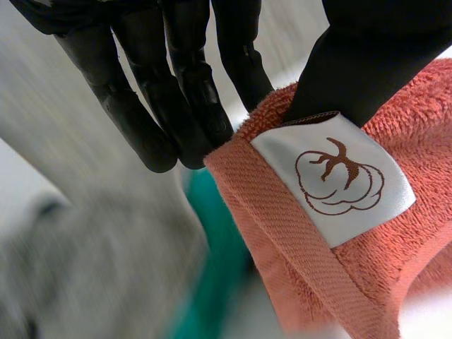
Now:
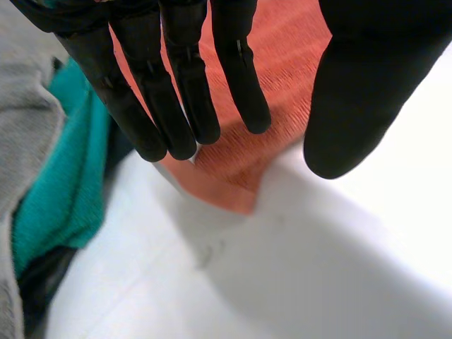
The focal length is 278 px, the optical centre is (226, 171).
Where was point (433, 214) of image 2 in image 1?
out of view
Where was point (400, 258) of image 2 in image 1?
out of view
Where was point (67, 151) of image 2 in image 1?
[210, 298]
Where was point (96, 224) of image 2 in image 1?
out of view
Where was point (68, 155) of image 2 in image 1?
[210, 303]
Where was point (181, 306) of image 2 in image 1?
out of view
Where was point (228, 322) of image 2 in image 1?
out of view
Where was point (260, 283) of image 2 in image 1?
out of view
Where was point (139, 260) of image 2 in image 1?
out of view
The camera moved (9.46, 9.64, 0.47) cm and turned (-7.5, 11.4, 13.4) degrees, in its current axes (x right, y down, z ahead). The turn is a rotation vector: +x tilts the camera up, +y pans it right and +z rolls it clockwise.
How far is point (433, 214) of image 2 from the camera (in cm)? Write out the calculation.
Match in image 1: out of view, so can't triangulate
Estimated depth ≈ 13.7 cm
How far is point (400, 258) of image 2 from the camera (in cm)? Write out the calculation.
Match in image 1: out of view, so can't triangulate
Estimated depth ≈ 13.2 cm
